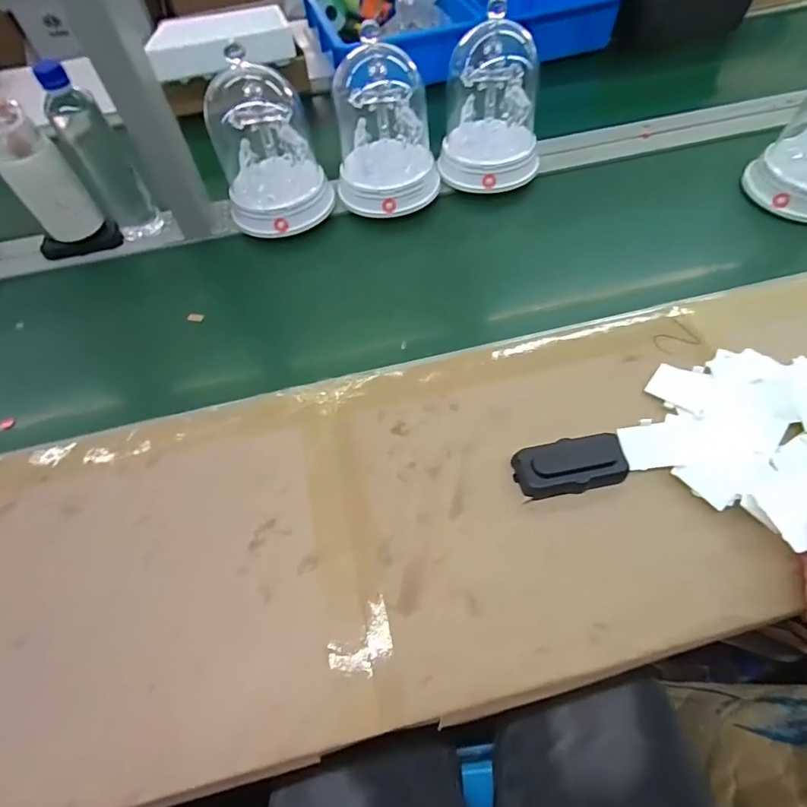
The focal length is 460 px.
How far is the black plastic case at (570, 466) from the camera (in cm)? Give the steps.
Opposite edges: (513, 476), (625, 457)
Real size ≈ 11.1 cm
Size in pixels = √((625 - 513)² + (476 - 457)²) = 114 px
Distance = focal length × real size / size in pixels = 460 × 11.1 / 114 = 44.8 cm
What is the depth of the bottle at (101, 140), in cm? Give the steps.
Opposite edges: (40, 61), (150, 236)
Real size ≈ 27.1 cm
Size in pixels = √((150 - 40)² + (236 - 61)²) = 207 px
Distance = focal length × real size / size in pixels = 460 × 27.1 / 207 = 60.2 cm
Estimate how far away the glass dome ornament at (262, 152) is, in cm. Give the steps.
Opposite edges: (226, 46), (298, 235)
Real size ≈ 27.1 cm
Size in pixels = √((298 - 226)² + (235 - 46)²) = 202 px
Distance = focal length × real size / size in pixels = 460 × 27.1 / 202 = 61.7 cm
